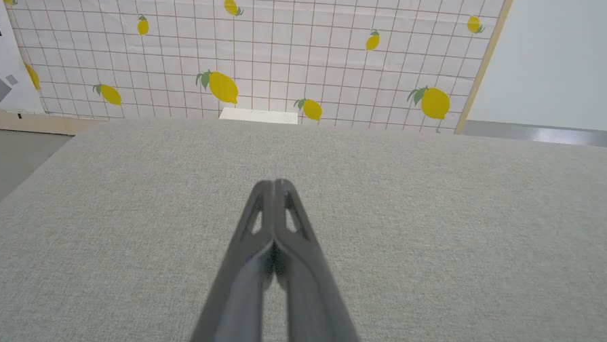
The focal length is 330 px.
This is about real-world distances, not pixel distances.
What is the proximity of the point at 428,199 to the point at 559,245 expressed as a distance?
0.342ft

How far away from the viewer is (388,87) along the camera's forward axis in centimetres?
94.2

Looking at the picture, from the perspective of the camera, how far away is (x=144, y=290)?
0.219m

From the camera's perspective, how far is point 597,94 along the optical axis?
1179 mm

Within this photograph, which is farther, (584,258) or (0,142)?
(0,142)

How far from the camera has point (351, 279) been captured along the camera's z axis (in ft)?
0.800

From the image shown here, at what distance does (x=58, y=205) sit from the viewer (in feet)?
0.920

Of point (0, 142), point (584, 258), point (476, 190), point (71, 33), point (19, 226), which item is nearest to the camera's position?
point (19, 226)

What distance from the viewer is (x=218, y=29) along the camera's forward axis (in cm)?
83.9

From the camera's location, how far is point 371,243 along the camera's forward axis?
0.276m

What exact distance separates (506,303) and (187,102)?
909 mm

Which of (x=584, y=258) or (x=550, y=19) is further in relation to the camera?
(x=550, y=19)

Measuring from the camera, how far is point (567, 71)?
1.128 metres

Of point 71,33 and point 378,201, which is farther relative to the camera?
point 71,33

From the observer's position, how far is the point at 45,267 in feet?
0.737

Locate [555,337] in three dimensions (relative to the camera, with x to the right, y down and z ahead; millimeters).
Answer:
(156, 104, 221)

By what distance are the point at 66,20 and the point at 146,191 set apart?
0.811 meters

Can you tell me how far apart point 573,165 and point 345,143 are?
26.4cm

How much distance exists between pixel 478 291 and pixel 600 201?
0.208 meters

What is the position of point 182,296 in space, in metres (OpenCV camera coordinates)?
(-0.082, 0.085, 0.218)

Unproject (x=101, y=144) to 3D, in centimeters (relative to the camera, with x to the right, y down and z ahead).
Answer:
(-24.4, -3.3, 37.5)

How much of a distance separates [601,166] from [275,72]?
2.302 ft

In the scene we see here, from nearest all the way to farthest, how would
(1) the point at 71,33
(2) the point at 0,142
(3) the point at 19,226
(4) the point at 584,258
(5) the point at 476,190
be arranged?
(3) the point at 19,226 → (4) the point at 584,258 → (5) the point at 476,190 → (1) the point at 71,33 → (2) the point at 0,142
